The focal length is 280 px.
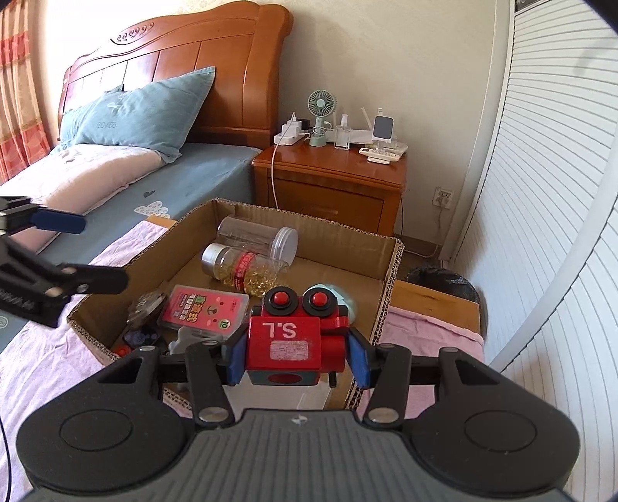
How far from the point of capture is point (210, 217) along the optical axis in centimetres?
37.7

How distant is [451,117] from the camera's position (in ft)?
2.958

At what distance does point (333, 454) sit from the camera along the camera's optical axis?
0.045 metres

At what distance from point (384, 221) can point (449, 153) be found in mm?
492

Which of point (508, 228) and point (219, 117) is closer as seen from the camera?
point (508, 228)

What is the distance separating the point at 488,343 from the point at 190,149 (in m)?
1.219

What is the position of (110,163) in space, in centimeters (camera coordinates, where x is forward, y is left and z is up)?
(69.8, 57.4, 30.8)

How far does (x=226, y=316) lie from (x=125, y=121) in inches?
40.83

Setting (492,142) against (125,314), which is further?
(492,142)

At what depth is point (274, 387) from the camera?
0.633 ft

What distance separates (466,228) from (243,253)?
1117 mm

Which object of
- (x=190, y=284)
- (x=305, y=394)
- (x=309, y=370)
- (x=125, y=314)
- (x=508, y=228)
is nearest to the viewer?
(x=309, y=370)

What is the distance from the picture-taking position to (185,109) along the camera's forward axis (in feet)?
2.941

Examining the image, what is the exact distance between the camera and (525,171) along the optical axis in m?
0.572

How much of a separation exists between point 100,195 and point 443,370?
901 millimetres

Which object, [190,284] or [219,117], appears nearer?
[190,284]

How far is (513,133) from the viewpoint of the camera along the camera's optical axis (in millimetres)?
653

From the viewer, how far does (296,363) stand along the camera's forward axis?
117 millimetres

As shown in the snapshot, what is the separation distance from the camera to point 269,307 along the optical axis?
137mm

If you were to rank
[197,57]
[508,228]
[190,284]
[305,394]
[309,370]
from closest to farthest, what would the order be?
[309,370], [305,394], [190,284], [508,228], [197,57]

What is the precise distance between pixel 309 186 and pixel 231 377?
82.2 cm

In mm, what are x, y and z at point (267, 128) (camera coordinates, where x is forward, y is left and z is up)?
(986, 120, 509)

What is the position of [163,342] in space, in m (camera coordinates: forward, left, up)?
(0.240, 0.127, -0.072)
